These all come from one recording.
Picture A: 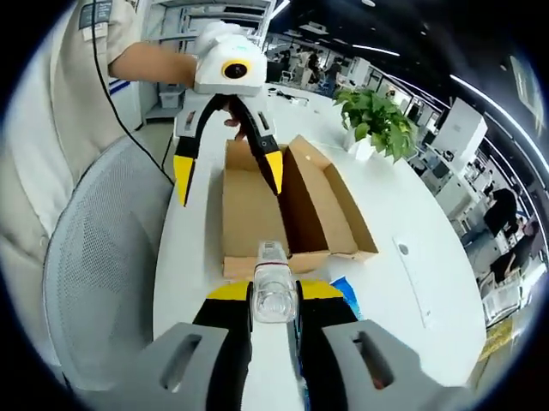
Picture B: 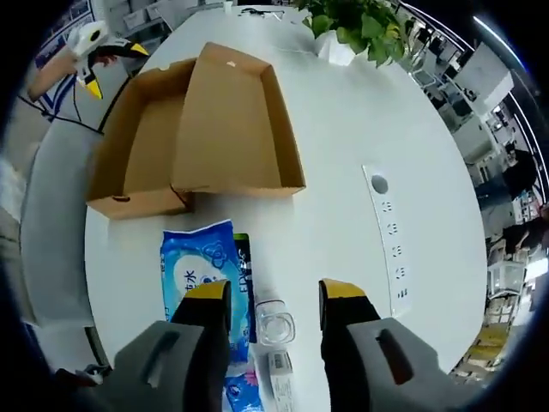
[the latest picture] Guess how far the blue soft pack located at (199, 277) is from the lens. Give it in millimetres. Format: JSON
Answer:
{"answer_mm": 191}
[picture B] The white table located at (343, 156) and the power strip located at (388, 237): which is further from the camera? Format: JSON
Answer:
{"answer": "white table"}
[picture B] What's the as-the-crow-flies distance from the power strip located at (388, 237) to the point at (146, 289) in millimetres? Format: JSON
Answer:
{"answer_mm": 409}
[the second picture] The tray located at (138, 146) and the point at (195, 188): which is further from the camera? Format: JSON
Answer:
{"answer": "tray located at (138, 146)"}
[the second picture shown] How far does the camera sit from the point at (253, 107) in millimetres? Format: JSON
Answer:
{"answer_mm": 290}
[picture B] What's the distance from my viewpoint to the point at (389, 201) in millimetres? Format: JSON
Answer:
{"answer_mm": 292}
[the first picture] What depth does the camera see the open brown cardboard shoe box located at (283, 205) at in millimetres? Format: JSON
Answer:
{"answer_mm": 410}
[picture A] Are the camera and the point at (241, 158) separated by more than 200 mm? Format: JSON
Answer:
{"answer": true}
